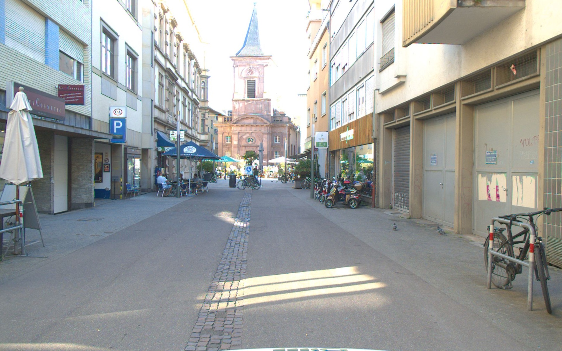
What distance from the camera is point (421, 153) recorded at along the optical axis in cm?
1532

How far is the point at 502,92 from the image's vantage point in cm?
998

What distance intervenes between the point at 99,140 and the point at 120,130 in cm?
153

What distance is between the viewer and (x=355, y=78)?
921 inches

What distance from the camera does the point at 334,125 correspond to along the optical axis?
3013cm

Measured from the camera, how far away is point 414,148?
1538 centimetres

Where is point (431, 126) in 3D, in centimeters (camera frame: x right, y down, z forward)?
(460, -138, 1486)

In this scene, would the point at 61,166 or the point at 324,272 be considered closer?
the point at 324,272

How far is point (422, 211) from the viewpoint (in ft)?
50.3

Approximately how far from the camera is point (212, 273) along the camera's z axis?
7.34 m

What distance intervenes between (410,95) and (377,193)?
17.1ft

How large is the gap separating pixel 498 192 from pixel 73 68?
47.6 feet

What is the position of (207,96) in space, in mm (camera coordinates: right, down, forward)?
(-9426, -8694, 56907)

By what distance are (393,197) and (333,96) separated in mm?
12360

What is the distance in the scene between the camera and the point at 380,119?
1934 cm

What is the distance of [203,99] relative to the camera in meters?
56.9

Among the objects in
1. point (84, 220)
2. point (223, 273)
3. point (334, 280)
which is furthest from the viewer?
point (84, 220)

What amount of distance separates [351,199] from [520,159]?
10110 millimetres

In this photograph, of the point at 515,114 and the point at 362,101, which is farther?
the point at 362,101

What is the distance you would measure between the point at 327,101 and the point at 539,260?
28.2 metres

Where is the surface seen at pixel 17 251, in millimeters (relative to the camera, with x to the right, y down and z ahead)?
(-4721, 1327, 8317)

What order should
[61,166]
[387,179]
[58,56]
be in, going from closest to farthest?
1. [58,56]
2. [61,166]
3. [387,179]

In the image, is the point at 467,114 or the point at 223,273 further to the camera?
the point at 467,114
